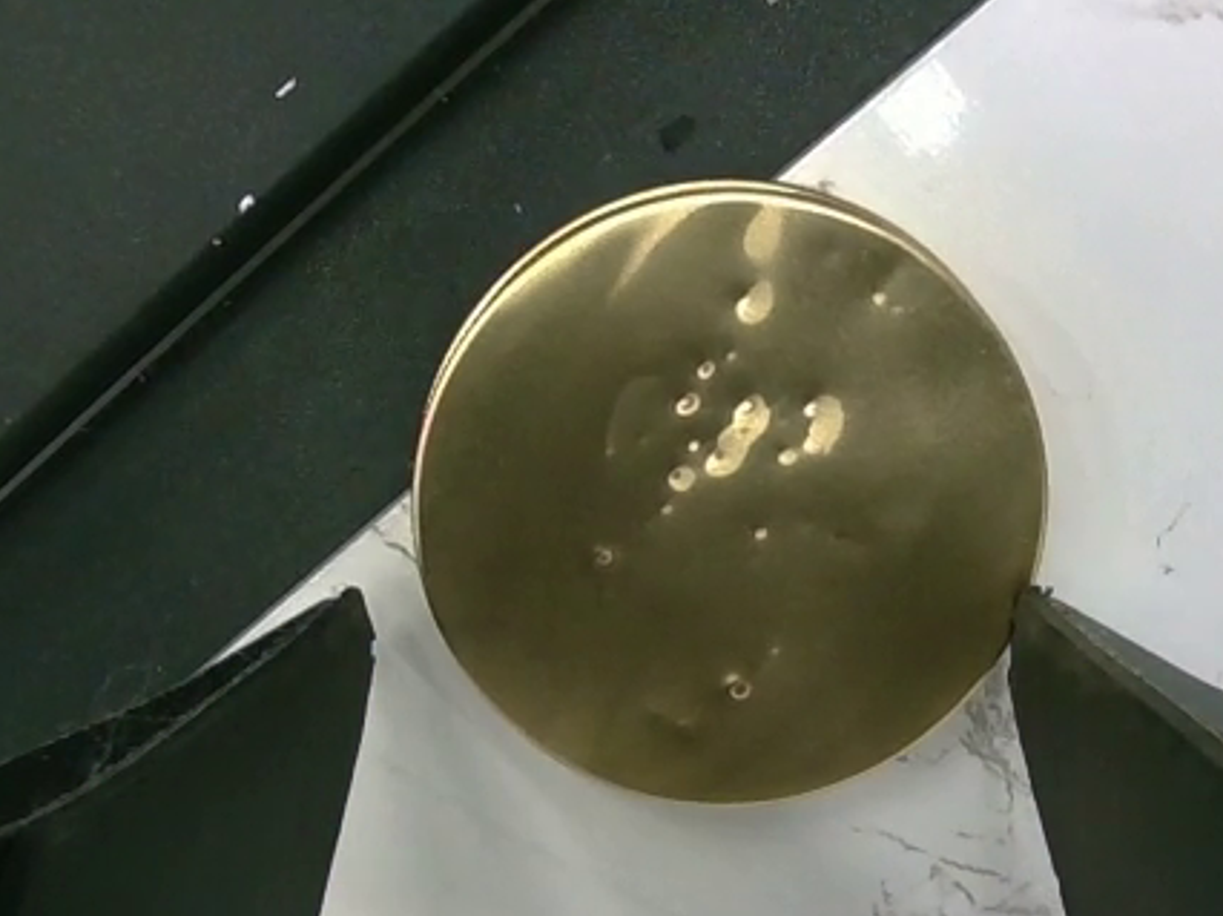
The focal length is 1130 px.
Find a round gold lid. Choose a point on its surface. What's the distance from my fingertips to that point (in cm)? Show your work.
Where the fingertips would meet: pixel (689, 640), depth ≈ 14.9 cm
Round gold lid: pixel (730, 472), depth ≈ 14.5 cm
Ahead = object depth − fingertip depth = 14.5 − 14.9 = -0.4 cm
Right of the fingertips ≈ 0.5 cm
Down from the fingertips ≈ -2.2 cm
Total distance = √(ahead² + right² + down²) = √((-0.4)² + 0.5² + (-2.2)²) = 2.3 cm
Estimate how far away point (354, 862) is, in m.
0.17
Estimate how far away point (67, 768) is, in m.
0.09
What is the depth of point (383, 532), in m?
0.15
